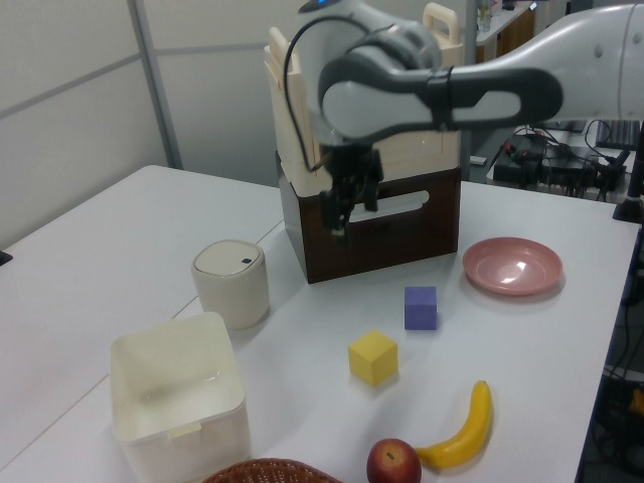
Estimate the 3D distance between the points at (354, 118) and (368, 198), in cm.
31.6
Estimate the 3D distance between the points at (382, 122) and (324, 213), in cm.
23.9
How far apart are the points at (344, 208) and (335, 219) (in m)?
0.030
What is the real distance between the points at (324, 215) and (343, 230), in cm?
4.5
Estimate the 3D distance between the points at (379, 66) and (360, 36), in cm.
10.1
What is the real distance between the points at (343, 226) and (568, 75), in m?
0.401
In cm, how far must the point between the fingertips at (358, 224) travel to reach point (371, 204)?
4.4
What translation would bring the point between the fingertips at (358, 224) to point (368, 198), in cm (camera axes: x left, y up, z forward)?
-1.7, 4.2, 1.5
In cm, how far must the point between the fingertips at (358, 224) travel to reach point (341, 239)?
5.5
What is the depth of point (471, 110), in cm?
62.1
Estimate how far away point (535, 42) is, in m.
0.603
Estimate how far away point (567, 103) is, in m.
0.601
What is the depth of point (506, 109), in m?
0.608
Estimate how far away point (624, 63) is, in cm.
56.7
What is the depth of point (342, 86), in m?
0.658
